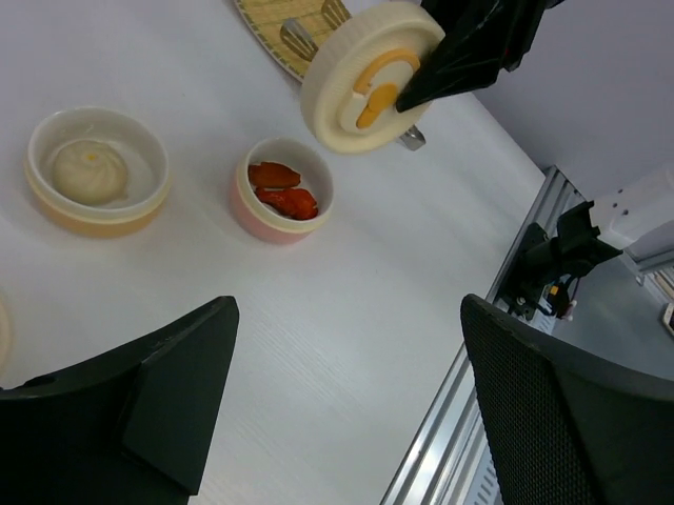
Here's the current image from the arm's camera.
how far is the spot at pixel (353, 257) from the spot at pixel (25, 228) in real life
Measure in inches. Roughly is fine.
Roughly 13 inches.
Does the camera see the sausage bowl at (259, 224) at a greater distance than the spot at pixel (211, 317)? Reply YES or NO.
YES
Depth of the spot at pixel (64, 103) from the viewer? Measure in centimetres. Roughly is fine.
About 42 centimetres from the camera.
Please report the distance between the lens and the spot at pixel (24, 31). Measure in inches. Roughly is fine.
Around 17 inches.
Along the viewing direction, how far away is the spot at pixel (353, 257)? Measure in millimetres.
It's about 525 millimetres away.
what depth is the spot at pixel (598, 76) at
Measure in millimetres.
Maybe 732 millimetres.
